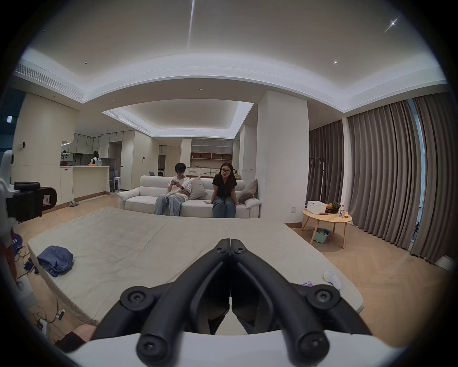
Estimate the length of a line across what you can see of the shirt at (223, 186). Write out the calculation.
Physical size ≈ 31.6 cm
Edge pixels: (213, 184), (232, 188)
Apparent size = sqrt((232 - 213)^2 + (188 - 184)^2) = 19 px
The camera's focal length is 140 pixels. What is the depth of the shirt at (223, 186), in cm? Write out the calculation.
Distance from the camera = focal length * physical size / apparent size = 140 * 31.6 / 19 = 232.8 cm
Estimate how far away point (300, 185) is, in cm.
209.5
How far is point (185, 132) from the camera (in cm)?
543.2
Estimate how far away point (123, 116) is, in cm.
306.0
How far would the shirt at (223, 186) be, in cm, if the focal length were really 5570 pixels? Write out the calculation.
Distance from the camera = focal length * physical size / apparent size = 5570 * 31.6 / 19 = 9263.8 cm
